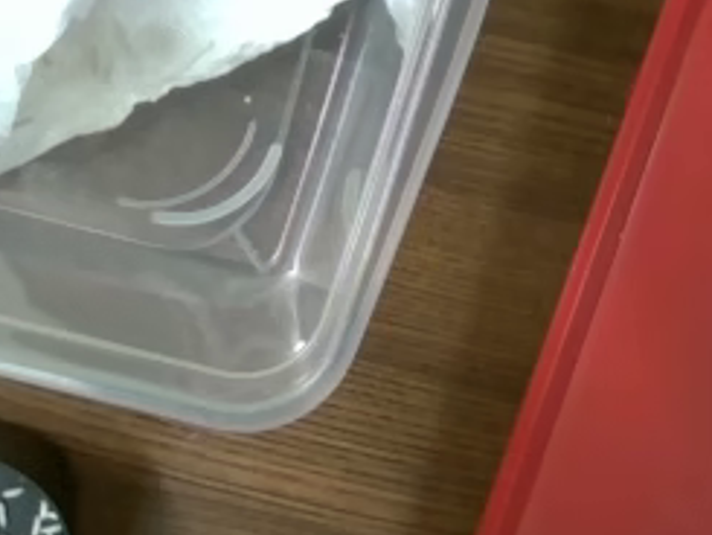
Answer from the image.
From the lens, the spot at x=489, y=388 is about 26.6 centimeters away.
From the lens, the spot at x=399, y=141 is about 15.7 centimeters away.
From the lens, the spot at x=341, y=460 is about 26.6 centimeters away.
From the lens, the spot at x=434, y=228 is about 25.9 centimeters away.
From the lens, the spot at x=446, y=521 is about 27.1 centimeters away.
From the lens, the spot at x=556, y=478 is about 26.7 centimeters away.
